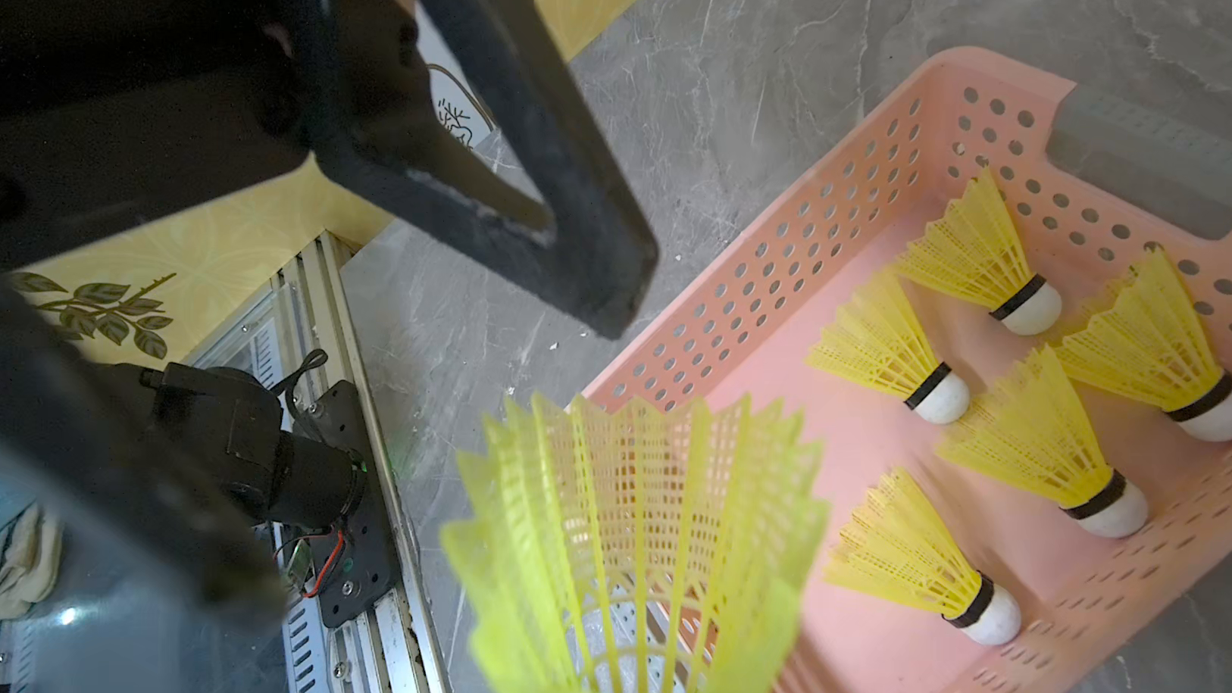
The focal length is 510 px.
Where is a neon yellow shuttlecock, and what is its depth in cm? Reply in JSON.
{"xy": [590, 512], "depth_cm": 8.3}
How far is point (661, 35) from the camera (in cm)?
48.1
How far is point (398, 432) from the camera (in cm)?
44.2
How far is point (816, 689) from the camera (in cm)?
26.1
